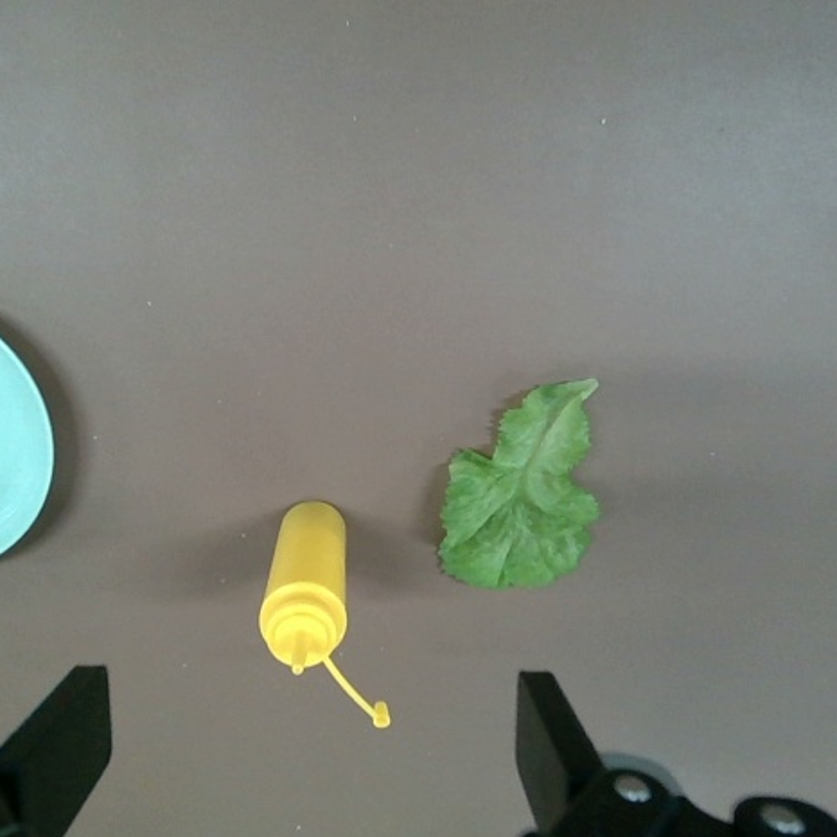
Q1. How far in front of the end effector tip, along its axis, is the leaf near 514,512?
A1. Around 33.3cm.

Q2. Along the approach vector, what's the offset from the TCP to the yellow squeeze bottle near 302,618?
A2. Around 19.6cm.

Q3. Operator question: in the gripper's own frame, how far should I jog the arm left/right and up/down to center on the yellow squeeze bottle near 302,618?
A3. 2.0cm to the left and 6.0cm down.

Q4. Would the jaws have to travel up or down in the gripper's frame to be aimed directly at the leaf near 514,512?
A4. Down.

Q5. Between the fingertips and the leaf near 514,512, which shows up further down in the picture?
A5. The fingertips.

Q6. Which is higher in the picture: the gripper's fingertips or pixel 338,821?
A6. The gripper's fingertips.

